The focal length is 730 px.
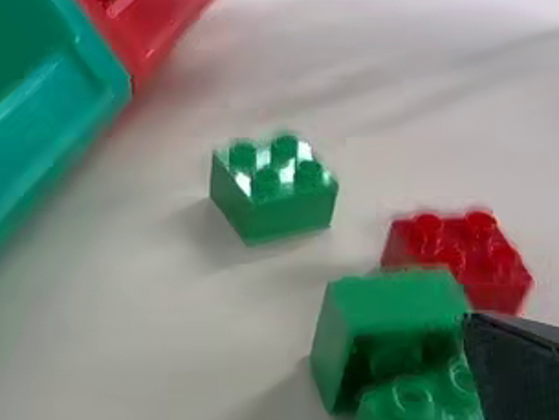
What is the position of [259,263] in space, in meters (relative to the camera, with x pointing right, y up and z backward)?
(-0.007, -0.017, -0.232)

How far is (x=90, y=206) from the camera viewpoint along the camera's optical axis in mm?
244

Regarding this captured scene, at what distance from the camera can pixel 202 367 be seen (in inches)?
7.60

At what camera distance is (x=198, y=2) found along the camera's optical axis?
0.311 m

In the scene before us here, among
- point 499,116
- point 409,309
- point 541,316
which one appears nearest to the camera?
point 409,309

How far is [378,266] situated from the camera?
236 millimetres

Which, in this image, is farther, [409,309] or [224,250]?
[224,250]

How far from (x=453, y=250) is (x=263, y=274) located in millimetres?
56

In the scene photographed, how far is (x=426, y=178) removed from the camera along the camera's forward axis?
280 millimetres

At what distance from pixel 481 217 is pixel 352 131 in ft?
0.288

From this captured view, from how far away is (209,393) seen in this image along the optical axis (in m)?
0.186

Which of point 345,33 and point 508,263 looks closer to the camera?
point 508,263

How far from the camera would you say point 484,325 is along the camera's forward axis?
4.13 inches

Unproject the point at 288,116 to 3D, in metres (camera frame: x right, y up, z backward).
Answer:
(0.003, 0.038, -0.307)

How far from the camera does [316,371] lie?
0.638 feet

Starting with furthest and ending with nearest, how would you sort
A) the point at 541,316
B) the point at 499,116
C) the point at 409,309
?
the point at 499,116
the point at 541,316
the point at 409,309

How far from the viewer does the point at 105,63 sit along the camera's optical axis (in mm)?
244

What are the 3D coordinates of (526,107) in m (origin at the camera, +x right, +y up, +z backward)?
(0.103, 0.043, -0.332)

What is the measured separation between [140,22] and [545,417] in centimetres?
22.3

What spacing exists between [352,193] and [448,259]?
2.45 inches

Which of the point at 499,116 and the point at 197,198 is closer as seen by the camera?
the point at 197,198

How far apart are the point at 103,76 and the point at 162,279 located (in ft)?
0.239

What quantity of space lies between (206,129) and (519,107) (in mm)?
136
